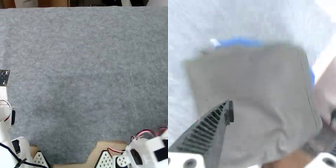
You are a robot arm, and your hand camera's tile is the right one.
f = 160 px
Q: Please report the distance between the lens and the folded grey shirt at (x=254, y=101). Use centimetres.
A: About 29.5 centimeters
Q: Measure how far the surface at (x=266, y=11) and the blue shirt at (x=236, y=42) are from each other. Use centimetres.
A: About 8.5 centimeters
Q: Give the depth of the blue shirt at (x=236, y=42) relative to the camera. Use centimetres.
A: About 30.1 centimeters
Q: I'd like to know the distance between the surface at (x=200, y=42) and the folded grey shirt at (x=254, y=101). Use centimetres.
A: About 14.8 centimeters
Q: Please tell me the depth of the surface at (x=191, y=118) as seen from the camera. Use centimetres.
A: About 28.7 centimeters
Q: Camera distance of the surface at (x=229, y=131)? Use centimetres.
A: About 29.0 centimeters
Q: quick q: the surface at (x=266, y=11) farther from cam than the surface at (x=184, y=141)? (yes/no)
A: Yes
